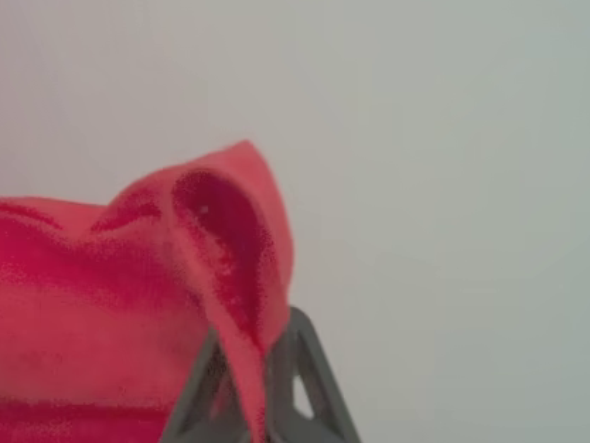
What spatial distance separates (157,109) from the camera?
0.762 feet

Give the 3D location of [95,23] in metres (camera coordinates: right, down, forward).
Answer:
(-0.065, -0.065, 0.224)

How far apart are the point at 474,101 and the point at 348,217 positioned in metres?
0.054

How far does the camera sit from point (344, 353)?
0.255m

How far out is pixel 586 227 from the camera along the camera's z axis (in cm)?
21.7

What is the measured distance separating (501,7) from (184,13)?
94 millimetres

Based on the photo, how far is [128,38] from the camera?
224mm

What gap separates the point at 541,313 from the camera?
0.232m

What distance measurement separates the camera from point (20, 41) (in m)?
0.233

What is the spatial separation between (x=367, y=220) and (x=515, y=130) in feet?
0.176

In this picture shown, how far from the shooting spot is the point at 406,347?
0.249 m

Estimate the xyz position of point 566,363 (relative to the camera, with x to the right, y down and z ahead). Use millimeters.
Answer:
(89, 46, 237)

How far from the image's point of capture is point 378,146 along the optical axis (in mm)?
221

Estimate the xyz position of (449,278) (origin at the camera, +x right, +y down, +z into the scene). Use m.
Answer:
(0.050, 0.018, 0.234)

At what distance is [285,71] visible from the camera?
0.713 ft
